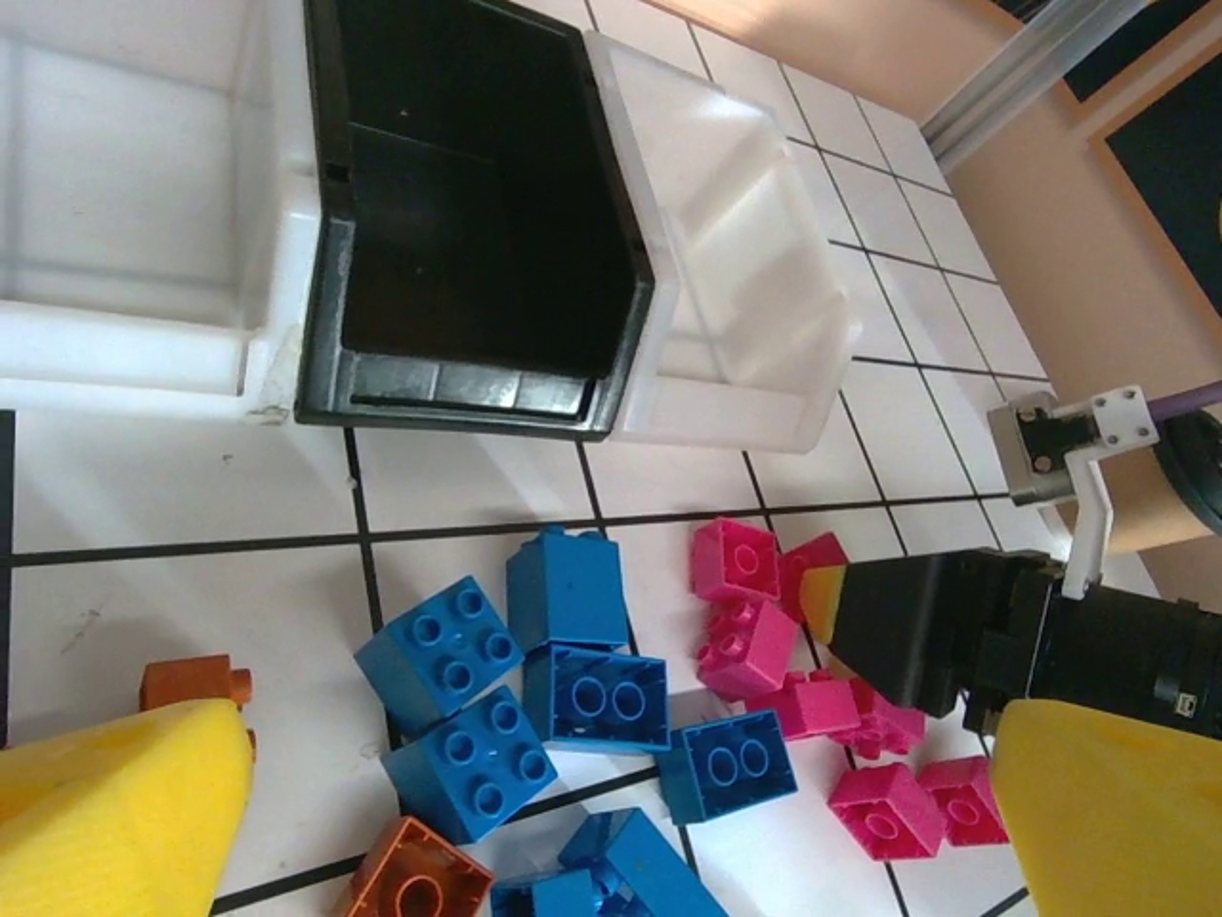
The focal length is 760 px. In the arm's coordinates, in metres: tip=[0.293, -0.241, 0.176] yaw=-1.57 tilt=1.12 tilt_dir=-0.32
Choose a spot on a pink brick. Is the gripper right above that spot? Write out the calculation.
Pink brick: pixel (881, 803)
Going straight down, the gripper lands at: (297, 847)
Gap right in the image ≈ 0.221 m
Gap up in the image ≈ 0.025 m
Image right, in the arm's axes = (cos(yaw), sin(yaw)) = (cos(-1.57), sin(-1.57)) = (0.001, -1.000)
Image up, in the arm's axes = (-sin(yaw), cos(yaw)) = (1.000, 0.001)
Move = gap right × image right + gap up × image up = 0.221 × (0.001, -1.000) + 0.025 × (1.000, 0.001) = (0.025, -0.221) m
New position = tip + move = (0.293, -0.241) + (0.025, -0.221) = (0.318, -0.462) m
Distance to move = √(0.025² + (-0.221)²) = 0.222 m
Lined up (within 0.02 m)? 0.222 ≥ 0.02, so no
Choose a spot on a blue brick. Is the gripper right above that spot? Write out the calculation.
Blue brick: pixel (447, 648)
Going straight down, the gripper lands at: (297, 847)
Gap right in the image ≈ 0.023 m
Gap up in the image ≈ 0.051 m
Image right, in the arm's axes = (cos(yaw), sin(yaw)) = (cos(-1.57), sin(-1.57)) = (0.001, -1.000)
Image up, in the arm's axes = (-sin(yaw), cos(yaw)) = (1.000, 0.001)
Move = gap right × image right + gap up × image up = 0.023 × (0.001, -1.000) + 0.051 × (1.000, 0.001) = (0.051, -0.023) m
New position = tip + move = (0.293, -0.241) + (0.051, -0.023) = (0.344, -0.264) m
Distance to move = √(0.051² + (-0.023)²) = 0.056 m
Lined up (within 0.02 m)? 0.056 ≥ 0.02, so no
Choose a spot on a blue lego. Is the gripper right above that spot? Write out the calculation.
Blue lego: pixel (478, 765)
Going straight down, the gripper lands at: (297, 847)
Gap right in the image ≈ 0.036 m
Gap up in the image ≈ 0.020 m
Image right, in the arm's axes = (cos(yaw), sin(yaw)) = (cos(-1.57), sin(-1.57)) = (0.001, -1.000)
Image up, in the arm's axes = (-sin(yaw), cos(yaw)) = (1.000, 0.001)
Move = gap right × image right + gap up × image up = 0.036 × (0.001, -1.000) + 0.020 × (1.000, 0.001) = (0.020, -0.036) m
New position = tip + move = (0.293, -0.241) + (0.020, -0.036) = (0.313, -0.277) m
Distance to move = √(0.020² + (-0.036)²) = 0.041 m
Lined up (within 0.02 m)? 0.041 ≥ 0.02, so no
